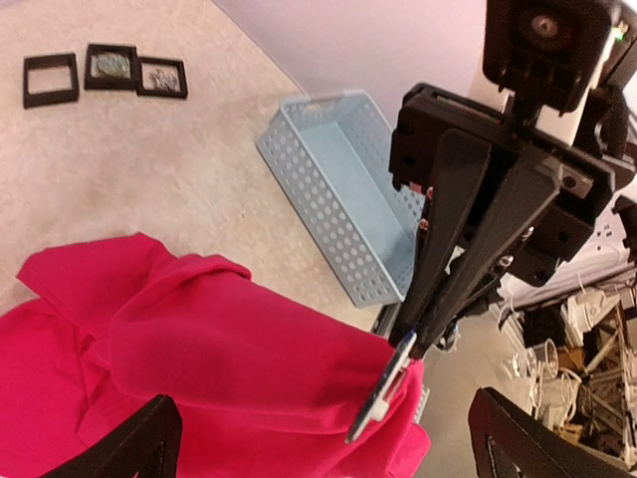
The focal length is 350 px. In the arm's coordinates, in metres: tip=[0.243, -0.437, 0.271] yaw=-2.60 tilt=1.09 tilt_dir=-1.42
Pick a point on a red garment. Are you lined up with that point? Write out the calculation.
Red garment: pixel (90, 336)
Going straight down, the gripper lands at: (251, 415)
Error right in the image ≈ -0.068 m
Error up in the image ≈ 0.049 m
Image right, in the arm's axes = (cos(yaw), sin(yaw)) = (cos(-2.60), sin(-2.60)) = (-0.857, -0.516)
Image up, in the arm's axes = (-sin(yaw), cos(yaw)) = (0.516, -0.857)
Move = error right × image right + error up × image up = -0.068 × (-0.857, -0.516) + 0.049 × (0.516, -0.857) = (0.084, -0.007) m
Goal = tip + move = (0.243, -0.437) + (0.084, -0.007) = (0.327, -0.444) m
Length of the move = √(0.084² + (-0.007)²) = 0.084 m
Lined up (within 0.02 m)? 0.084 ≥ 0.02, so no
